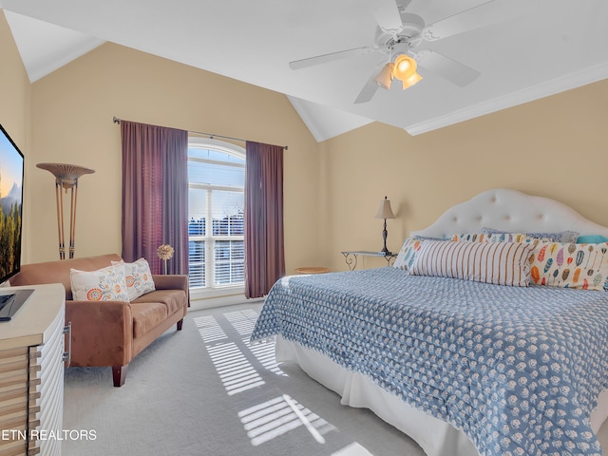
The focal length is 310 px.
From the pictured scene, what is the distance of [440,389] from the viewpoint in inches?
54.1

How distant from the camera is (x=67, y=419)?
1813mm

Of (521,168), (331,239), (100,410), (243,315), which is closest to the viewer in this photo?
(100,410)

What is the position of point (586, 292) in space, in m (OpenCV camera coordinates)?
(1.82, 0.41, 2.00)

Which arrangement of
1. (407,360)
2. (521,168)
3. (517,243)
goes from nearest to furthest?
(407,360) < (517,243) < (521,168)

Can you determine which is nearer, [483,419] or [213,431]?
[483,419]

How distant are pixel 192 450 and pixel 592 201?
3.39 metres

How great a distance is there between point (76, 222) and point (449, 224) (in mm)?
4125

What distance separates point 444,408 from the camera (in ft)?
4.44

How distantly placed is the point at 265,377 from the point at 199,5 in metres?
2.49

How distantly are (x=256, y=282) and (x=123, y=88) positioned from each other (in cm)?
302

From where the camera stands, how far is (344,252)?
4.54 meters

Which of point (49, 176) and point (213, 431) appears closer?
point (213, 431)

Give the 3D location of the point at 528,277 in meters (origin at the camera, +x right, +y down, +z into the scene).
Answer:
(1.63, 0.36, 2.26)

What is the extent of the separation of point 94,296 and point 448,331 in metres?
2.48

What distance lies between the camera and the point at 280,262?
4.85 meters

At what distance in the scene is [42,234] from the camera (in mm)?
3348

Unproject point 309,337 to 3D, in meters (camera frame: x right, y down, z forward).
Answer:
(0.04, 0.78, 2.21)

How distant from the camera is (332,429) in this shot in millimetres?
1721

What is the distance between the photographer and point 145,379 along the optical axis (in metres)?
2.31

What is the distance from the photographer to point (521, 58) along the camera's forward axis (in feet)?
7.88

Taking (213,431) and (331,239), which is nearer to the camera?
(213,431)

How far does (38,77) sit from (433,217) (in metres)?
4.56
